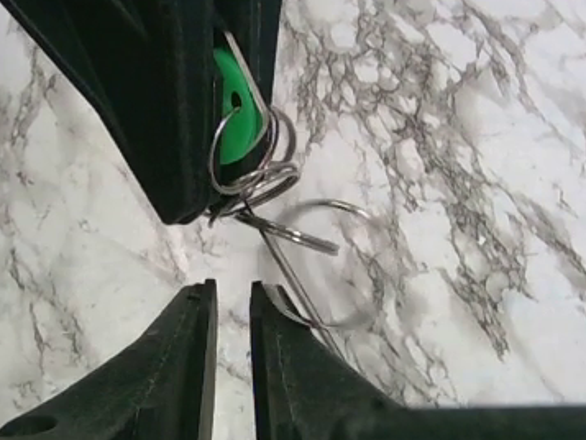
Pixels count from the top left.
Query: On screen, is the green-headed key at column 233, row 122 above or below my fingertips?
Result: Above.
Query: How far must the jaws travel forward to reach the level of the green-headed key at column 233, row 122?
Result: 0.010 meters.
